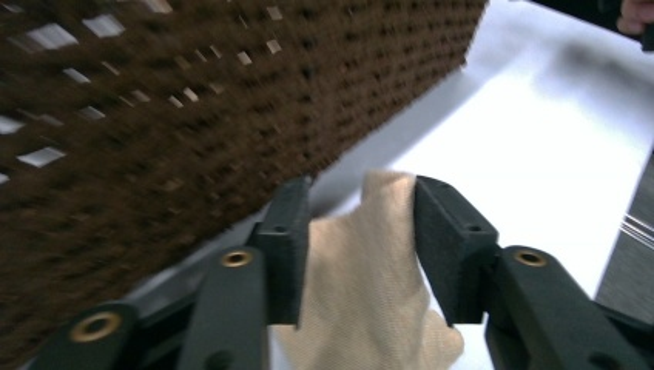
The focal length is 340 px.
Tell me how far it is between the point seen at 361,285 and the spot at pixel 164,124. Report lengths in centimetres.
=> 7.7cm.
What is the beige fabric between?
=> The two dark gripper fingers
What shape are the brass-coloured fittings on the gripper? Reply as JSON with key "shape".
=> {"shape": "round ring"}
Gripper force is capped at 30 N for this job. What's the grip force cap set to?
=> The grip force is capped at 30 N.
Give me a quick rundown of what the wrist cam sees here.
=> Two dark gripper fingers are around a piece of beige fabric over a white surface. A brown woven-looking wall with small gaps fills the upper left. Part of a person's hand shows at the top right corner.
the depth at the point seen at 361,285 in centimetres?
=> 10.3cm.
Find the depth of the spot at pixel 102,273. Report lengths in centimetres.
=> 11.7cm.
